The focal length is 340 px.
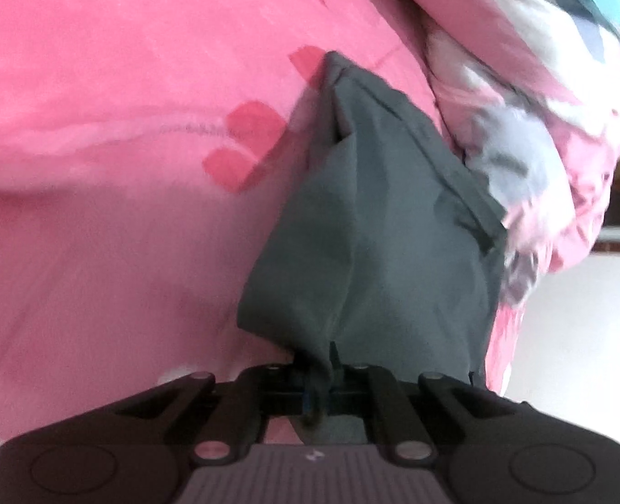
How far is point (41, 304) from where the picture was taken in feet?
0.314

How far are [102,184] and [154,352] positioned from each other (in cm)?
7.4

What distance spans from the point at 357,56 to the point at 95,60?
0.701ft

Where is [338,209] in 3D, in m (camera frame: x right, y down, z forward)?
(0.012, -0.018, 0.143)

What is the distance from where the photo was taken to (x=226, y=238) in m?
0.163

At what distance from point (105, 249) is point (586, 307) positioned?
1.907m

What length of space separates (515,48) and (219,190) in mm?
337

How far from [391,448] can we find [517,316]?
80.4 cm

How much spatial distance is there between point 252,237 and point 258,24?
13.7 cm

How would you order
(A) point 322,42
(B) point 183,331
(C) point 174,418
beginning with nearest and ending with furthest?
1. (C) point 174,418
2. (B) point 183,331
3. (A) point 322,42

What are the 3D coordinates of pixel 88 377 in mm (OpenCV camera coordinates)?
(-89, 49, 108)

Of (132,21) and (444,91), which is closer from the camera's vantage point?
(132,21)

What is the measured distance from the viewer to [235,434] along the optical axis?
0.062 m

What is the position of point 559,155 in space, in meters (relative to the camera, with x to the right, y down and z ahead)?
(0.376, -0.149, 0.396)

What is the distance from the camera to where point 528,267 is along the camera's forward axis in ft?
1.639

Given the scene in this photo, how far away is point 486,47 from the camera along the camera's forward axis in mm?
291

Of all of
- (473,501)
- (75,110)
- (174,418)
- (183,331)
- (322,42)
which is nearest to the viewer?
(473,501)

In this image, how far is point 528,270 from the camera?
1.652 feet

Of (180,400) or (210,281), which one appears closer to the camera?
(180,400)

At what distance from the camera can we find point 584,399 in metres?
1.008

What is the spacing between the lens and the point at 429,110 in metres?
0.353

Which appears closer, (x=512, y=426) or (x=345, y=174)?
(x=512, y=426)

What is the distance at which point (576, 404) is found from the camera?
1.022m
